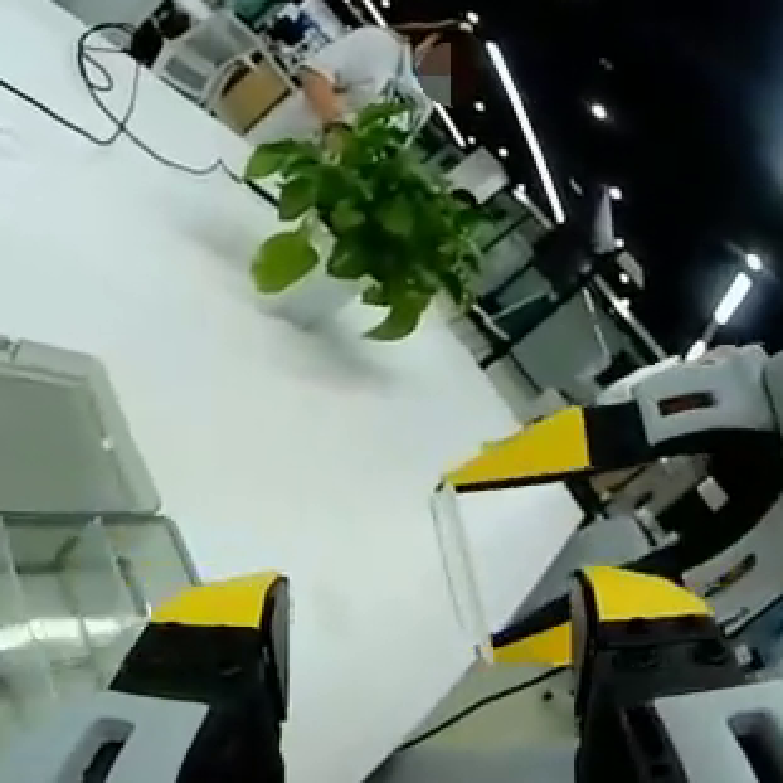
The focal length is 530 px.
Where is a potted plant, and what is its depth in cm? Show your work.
Location: (388, 230)
Edge pixels: (252, 268), (462, 197)
Size in the image = √((462 - 252)² + (268 - 197)²) = 222 px
True size ≈ 29.2 cm
Distance from the camera = focal length · true size / size in the image = 530 · 29.2 / 222 = 69.7 cm
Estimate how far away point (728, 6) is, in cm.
238.1
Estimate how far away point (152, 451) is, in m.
0.333
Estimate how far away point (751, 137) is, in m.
3.058
